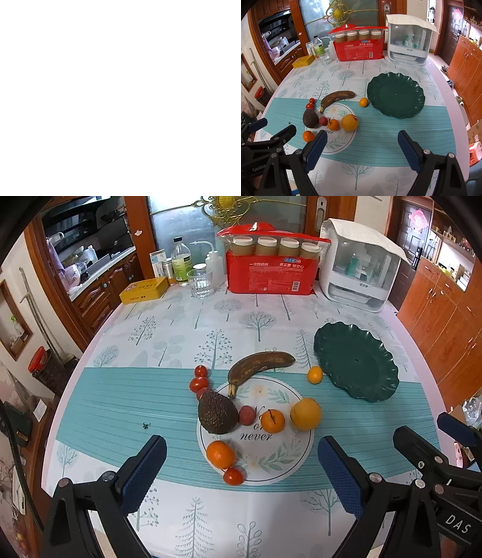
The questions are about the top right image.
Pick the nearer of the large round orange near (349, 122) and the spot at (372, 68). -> Closer: the large round orange near (349, 122)
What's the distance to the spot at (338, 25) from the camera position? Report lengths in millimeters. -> Close to 586 millimeters.
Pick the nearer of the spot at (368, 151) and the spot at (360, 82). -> The spot at (368, 151), it seems.
